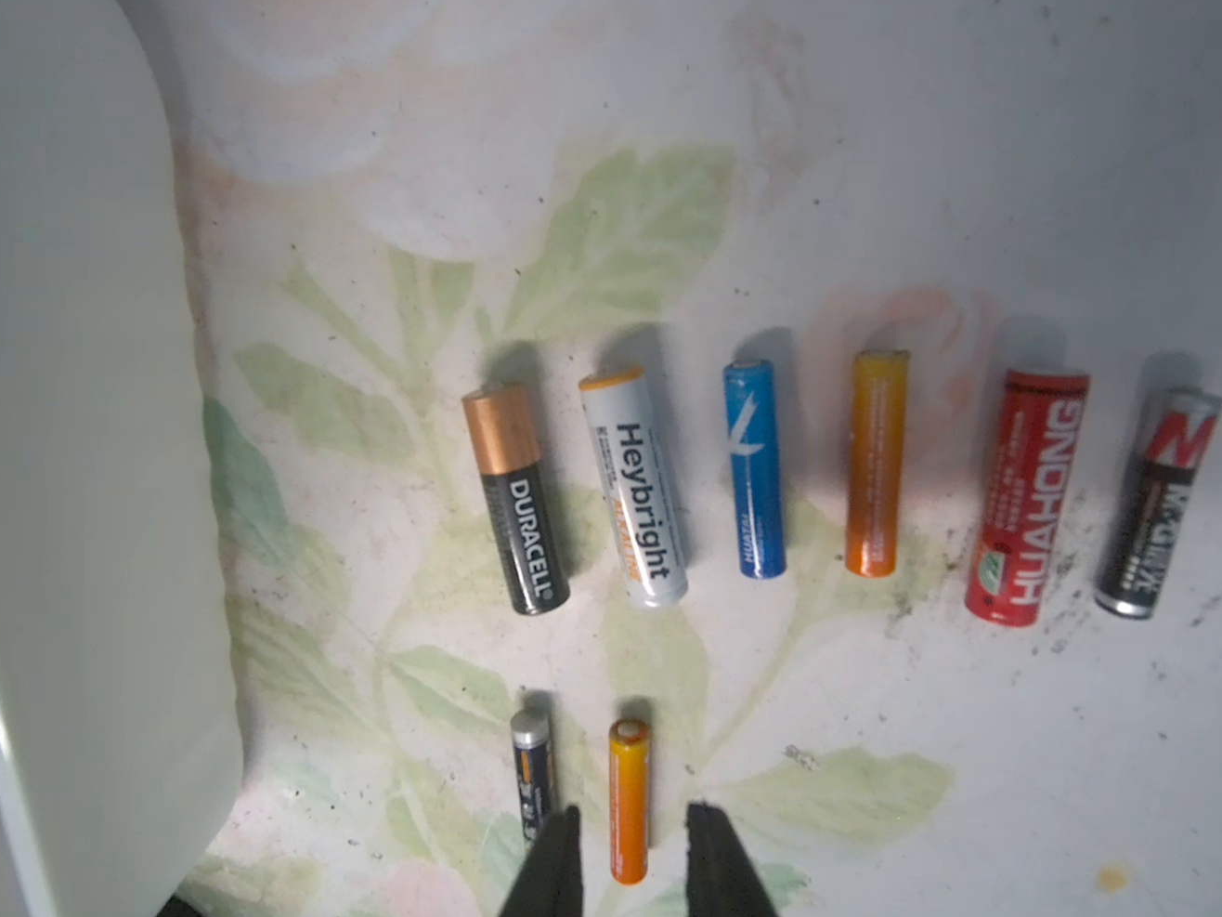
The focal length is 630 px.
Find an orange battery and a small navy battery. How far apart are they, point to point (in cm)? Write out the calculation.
Orange battery: at (631, 798), depth ≈ 15.9 cm
Small navy battery: at (533, 770), depth ≈ 16.1 cm
Gap in the image plane ≈ 2.6 cm
Depth gap = 16.1 − 15.9 = 0.2 cm
Straight-line distance = √(gap in the image plane² + depth gap²) = √(2.6² + 0.2²) = 2.6 cm
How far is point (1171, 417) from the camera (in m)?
0.117
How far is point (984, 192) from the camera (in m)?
0.116
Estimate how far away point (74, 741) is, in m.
0.117
